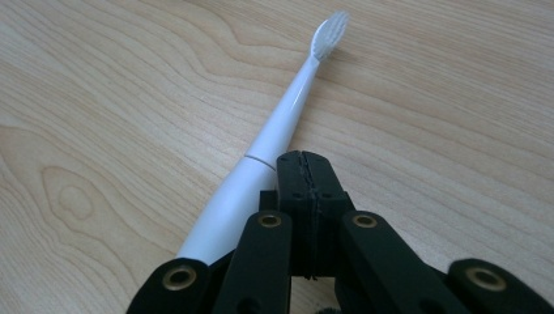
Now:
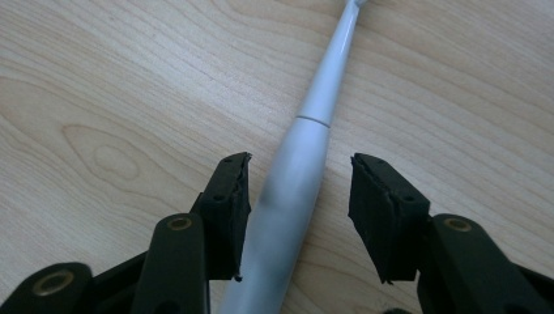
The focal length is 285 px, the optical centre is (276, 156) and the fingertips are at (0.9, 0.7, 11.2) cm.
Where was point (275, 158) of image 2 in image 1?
[212, 197]
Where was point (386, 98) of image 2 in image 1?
[346, 144]
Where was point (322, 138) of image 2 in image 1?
[263, 177]
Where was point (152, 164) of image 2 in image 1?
[106, 205]
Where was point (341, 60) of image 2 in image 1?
[295, 107]
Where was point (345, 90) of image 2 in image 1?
[302, 137]
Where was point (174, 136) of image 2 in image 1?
[132, 179]
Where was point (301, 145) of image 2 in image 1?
[239, 183]
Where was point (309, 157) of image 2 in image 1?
[244, 195]
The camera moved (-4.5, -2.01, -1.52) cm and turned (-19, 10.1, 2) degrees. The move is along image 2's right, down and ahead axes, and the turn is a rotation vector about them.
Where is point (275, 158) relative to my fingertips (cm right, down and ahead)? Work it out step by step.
Match in image 1: (212, 197)
Lens distortion: small
Corrected for the turn = (212, 197) rotated by (19, -10.1, -2) degrees = (155, 104)
Shift in x = 155 − 275 = -120 px
Pixels from centre = 155 − 276 = -121 px
Depth = (focal length × move right − pixels from centre × move ahead) / shift = (285 × (-4.5) − (-121) × (-1.52)) / (-120) = (-1282.5 − 183.92) / (-120) = -1466.42 / (-120) = 12.2 cm
Right of the camera = (x − centre x) × depth / focal length = (275 − 276) × 12.2 / 285 = 0.0 cm
Down from the camera = (y − centre y) × depth / focal length = (158 − 156) × 12.2 / 285 = 0.1 cm
From the fingertips = (right, down, depth) − fingertips = (0.0, 0.1, 12.2) − (0.9, 0.7, 11.2) = (-0.9, -0.6, 1.0) cm
Between the fingers? maybe
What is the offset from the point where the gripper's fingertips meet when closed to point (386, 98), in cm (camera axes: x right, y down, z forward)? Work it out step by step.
Match in image 1: (346, 144)
Lens distortion: small
Corrected for the turn = (346, 144) rotated by (19, -10.1, -2) degrees = (295, 44)
Shift in x = 295 − 386 = -91 px
Pixels from centre = 295 − 276 = 19 px
Depth = (focal length × move right − pixels from centre × move ahead) / shift = (285 × (-4.5) − 19 × (-1.52)) / (-91) = (-1282.5 − (-28.88)) / (-91) = -1253.62 / (-91) = 13.8 cm
Right of the camera = (x − centre x) × depth / focal length = (386 − 276) × 13.8 / 285 = 5.3 cm
Down from the camera = (y − centre y) × depth / focal length = (98 − 156) × 13.8 / 285 = -2.8 cm
From the fingertips = (right, down, depth) − fingertips = (5.3, -2.8, 13.8) − (0.9, 0.7, 11.2) = (4.4, -3.5, 2.6) cm
Between the fingers? no
